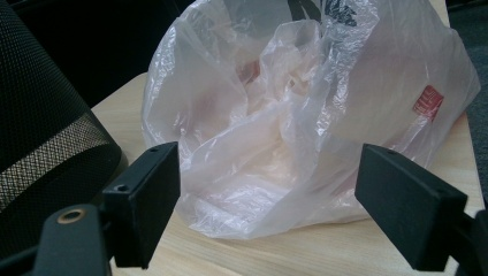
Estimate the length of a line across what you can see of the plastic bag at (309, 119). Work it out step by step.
Actual size ≈ 22.2 cm
Edges: (143, 119), (455, 119)
Size in pixels = 455 − 143 = 312 px
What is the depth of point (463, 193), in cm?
6.3
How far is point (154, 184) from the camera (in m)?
0.08
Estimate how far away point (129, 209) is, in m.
0.07
